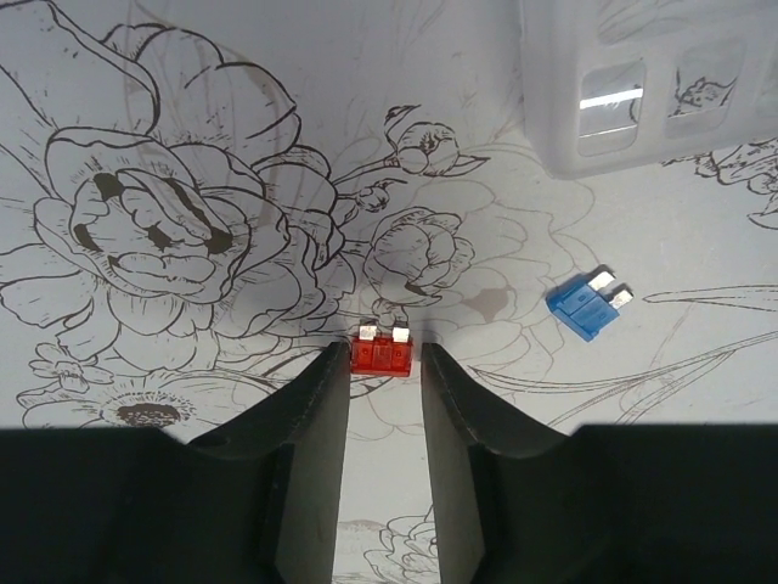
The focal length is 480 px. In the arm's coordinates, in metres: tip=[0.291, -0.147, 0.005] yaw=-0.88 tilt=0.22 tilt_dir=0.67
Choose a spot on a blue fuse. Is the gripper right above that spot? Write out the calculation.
Blue fuse: at (579, 303)
Going straight down, the gripper lands at: (369, 350)
Offset right in the image: about 0.060 m
Offset up in the image: about 0.021 m
Image right, in the arm's axes = (cos(yaw), sin(yaw)) = (cos(-0.88), sin(-0.88)) = (0.637, -0.771)
Image up, in the arm's axes = (-sin(yaw), cos(yaw)) = (0.771, 0.637)
Move = offset right * image right + offset up * image up = 0.060 * (0.637, -0.771) + 0.021 * (0.771, 0.637) = (0.054, -0.033) m
Target = tip + move = (0.291, -0.147) + (0.054, -0.033) = (0.345, -0.180) m
Length of the move = sqrt(0.054^2 + (-0.033)^2) = 0.063 m
Lined up (within 0.02 m)? 0.063 >= 0.02, so no
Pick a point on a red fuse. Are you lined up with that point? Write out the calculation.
Red fuse: at (379, 353)
Going straight down, the gripper lands at: (369, 350)
Offset right in the image: about 0.003 m
Offset up in the image: about 0.000 m
Image right, in the arm's axes = (cos(yaw), sin(yaw)) = (cos(-0.88), sin(-0.88)) = (0.637, -0.771)
Image up, in the arm's axes = (-sin(yaw), cos(yaw)) = (0.771, 0.637)
Move = offset right * image right + offset up * image up = 0.003 * (0.637, -0.771) + 0.000 * (0.771, 0.637) = (0.002, -0.002) m
Target = tip + move = (0.291, -0.147) + (0.002, -0.002) = (0.293, -0.149) m
Length of the move = sqrt(0.002^2 + (-0.002)^2) = 0.003 m
Lined up (within 0.02 m)? 0.003 < 0.02, so yes
